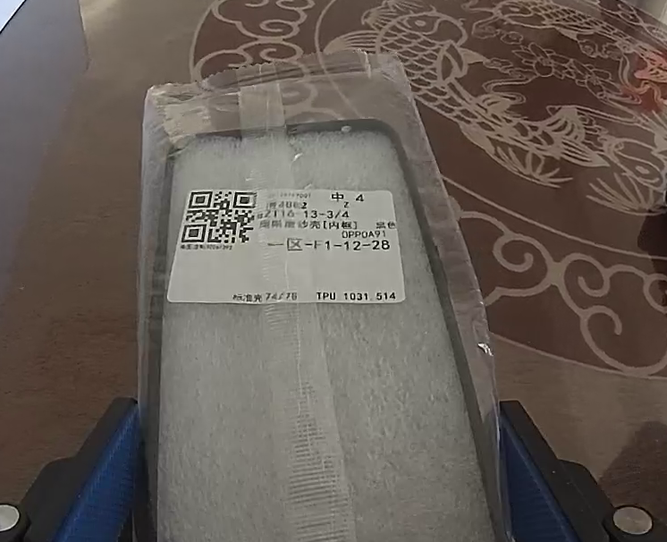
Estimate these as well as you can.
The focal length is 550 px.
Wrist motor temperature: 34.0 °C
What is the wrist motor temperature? 34.0 °C
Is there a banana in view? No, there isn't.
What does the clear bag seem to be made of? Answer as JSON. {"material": "plastic"}
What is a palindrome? A palindrome is a word or phrase that reads the same forwards and backwards, such as "level".
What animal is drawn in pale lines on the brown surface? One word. Fish
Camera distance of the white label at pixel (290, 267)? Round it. I'd say 14 cm.
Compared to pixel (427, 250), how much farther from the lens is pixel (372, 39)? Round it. Just about 10 cm.
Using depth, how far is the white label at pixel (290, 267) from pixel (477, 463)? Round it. About 7 cm.
